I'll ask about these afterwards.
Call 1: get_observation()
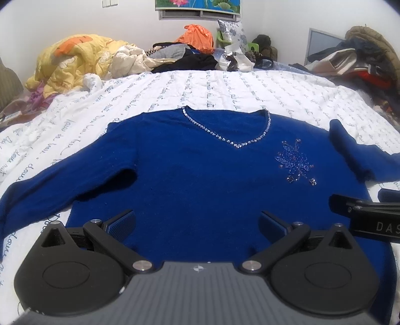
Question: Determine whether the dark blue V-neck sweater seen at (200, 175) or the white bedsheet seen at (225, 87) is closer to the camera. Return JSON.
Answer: {"estimate": "dark blue V-neck sweater"}

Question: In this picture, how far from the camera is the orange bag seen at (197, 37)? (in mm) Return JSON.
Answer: {"estimate_mm": 1296}

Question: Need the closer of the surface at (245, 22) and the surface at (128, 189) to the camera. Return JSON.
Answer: {"estimate": "surface at (128, 189)"}

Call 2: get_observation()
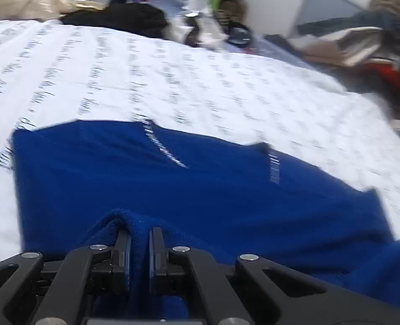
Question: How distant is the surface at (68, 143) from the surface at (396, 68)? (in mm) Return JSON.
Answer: {"estimate_mm": 1916}

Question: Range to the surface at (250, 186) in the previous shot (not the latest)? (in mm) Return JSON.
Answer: {"estimate_mm": 220}

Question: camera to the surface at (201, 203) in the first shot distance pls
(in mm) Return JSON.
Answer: {"estimate_mm": 202}

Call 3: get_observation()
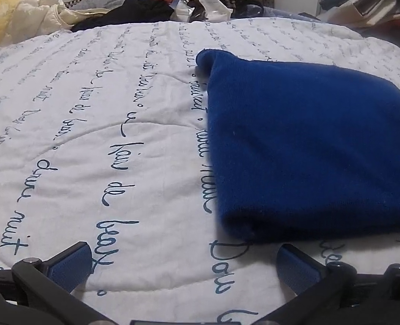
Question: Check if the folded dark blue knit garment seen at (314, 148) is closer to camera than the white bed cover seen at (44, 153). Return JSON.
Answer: {"estimate": true}

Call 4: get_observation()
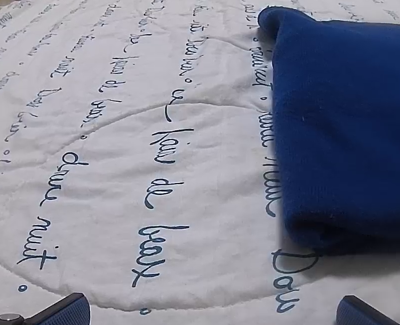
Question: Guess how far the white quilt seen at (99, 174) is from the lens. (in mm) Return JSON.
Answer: {"estimate_mm": 230}

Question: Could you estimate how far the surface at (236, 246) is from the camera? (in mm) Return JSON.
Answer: {"estimate_mm": 180}

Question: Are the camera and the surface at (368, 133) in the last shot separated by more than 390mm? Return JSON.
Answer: {"estimate": false}

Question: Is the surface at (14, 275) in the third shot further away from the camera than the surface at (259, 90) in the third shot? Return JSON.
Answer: {"estimate": false}

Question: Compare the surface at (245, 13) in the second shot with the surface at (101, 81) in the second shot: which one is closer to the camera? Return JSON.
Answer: {"estimate": "surface at (101, 81) in the second shot"}

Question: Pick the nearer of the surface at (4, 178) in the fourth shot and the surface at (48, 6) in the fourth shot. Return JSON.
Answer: {"estimate": "surface at (4, 178) in the fourth shot"}

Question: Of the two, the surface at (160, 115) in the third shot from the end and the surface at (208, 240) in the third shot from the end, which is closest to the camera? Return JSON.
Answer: {"estimate": "surface at (208, 240) in the third shot from the end"}

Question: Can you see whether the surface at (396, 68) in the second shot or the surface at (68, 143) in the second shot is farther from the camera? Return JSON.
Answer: {"estimate": "surface at (396, 68) in the second shot"}

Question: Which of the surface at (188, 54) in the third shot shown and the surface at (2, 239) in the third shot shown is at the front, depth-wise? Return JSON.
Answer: {"estimate": "surface at (2, 239) in the third shot shown"}

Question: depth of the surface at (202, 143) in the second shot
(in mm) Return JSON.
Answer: {"estimate_mm": 398}

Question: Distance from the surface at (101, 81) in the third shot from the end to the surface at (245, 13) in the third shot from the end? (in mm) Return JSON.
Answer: {"estimate_mm": 2675}

